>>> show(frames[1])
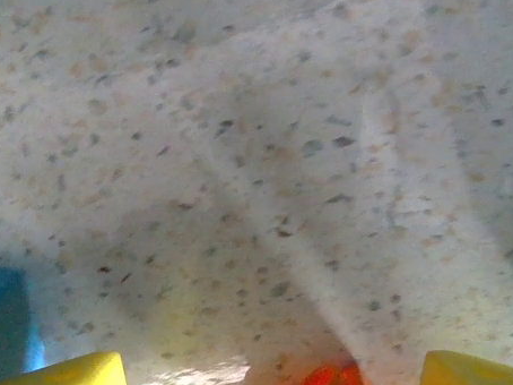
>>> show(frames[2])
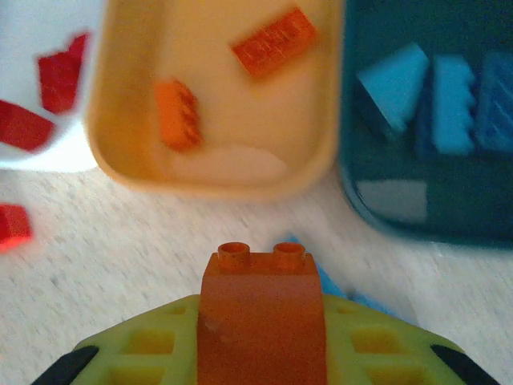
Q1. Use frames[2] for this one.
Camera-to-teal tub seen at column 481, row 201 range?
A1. 22.6 cm

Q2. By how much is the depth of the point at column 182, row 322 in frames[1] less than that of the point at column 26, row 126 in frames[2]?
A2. 15.2 cm

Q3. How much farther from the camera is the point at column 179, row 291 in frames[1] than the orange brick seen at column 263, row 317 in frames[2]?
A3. 2.3 cm

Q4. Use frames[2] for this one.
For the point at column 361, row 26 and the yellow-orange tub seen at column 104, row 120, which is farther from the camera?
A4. the point at column 361, row 26

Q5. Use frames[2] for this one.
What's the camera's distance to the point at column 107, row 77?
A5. 21.5 cm

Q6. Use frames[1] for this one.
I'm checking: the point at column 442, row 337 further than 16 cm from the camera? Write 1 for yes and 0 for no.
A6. 0

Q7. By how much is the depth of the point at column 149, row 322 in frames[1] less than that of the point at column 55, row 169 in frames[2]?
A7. 16.4 cm

